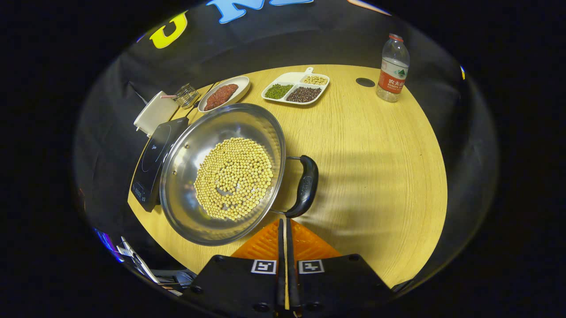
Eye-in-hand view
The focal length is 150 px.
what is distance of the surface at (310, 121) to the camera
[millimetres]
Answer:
274 mm
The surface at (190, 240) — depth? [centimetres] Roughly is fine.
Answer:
15 cm
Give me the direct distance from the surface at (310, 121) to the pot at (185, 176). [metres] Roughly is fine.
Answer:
0.31 m
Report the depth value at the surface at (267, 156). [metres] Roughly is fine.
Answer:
0.25 m
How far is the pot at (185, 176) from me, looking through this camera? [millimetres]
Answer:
266 mm
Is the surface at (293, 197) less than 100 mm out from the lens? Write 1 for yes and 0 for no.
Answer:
0
